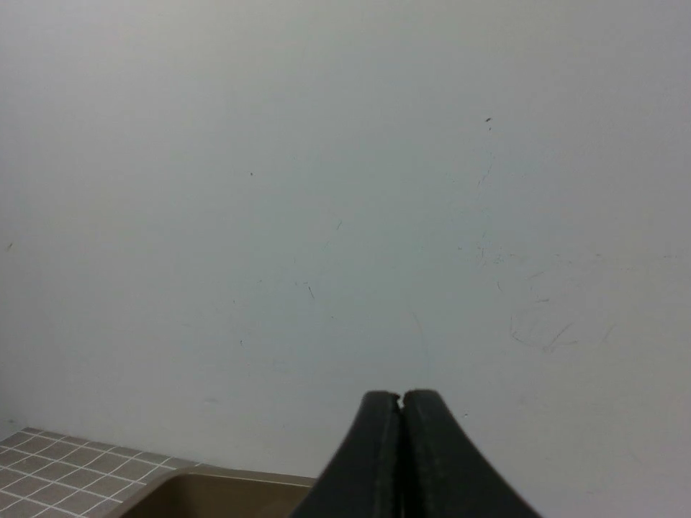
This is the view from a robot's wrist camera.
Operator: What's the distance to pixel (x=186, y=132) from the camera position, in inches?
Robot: It's about 28.3 in away.
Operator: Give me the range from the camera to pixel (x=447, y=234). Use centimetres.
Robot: That's 60.8 cm.
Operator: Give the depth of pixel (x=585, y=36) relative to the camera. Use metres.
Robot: Close to 0.524 m.
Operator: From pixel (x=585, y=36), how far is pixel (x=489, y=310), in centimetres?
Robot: Just about 24.9 cm.
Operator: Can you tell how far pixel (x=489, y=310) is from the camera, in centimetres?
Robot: I'd say 60.4 cm.
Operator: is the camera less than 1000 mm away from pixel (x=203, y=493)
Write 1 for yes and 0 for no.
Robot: 1
